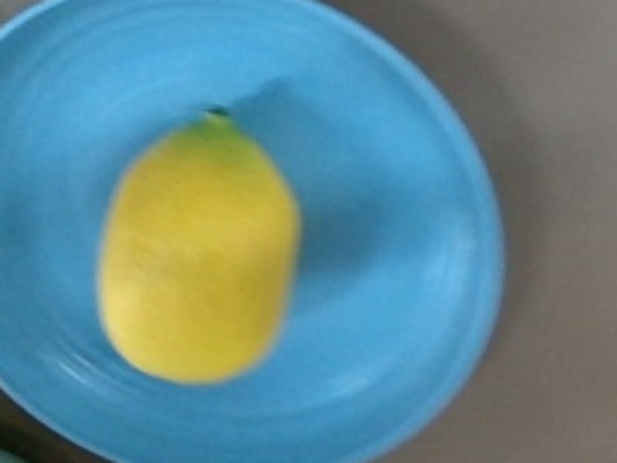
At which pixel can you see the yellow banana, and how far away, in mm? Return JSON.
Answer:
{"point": null, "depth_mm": null}
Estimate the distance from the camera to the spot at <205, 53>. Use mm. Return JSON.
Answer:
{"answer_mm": 310}
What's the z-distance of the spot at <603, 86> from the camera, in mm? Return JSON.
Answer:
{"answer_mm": 300}
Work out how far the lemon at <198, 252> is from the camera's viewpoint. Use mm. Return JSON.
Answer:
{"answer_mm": 284}
